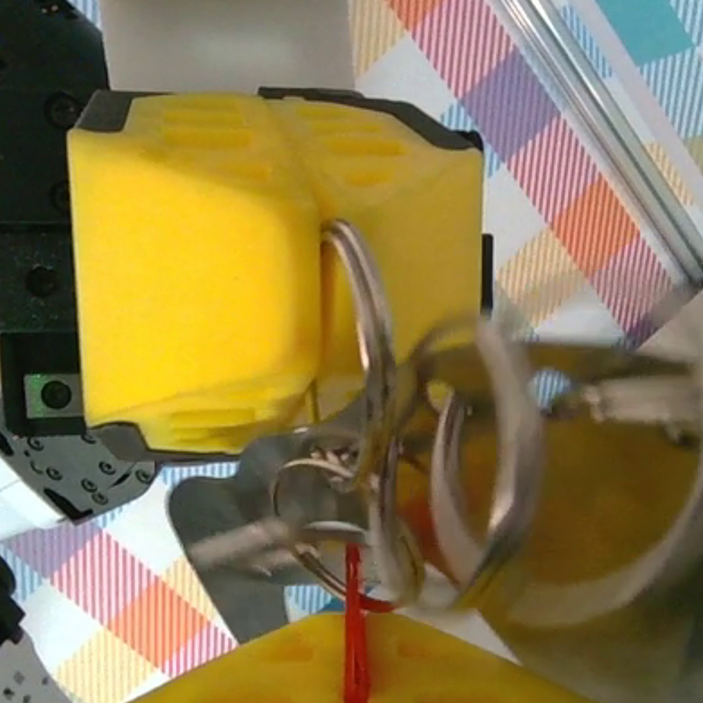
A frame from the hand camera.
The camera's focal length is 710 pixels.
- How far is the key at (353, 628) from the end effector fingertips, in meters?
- About 0.016 meters
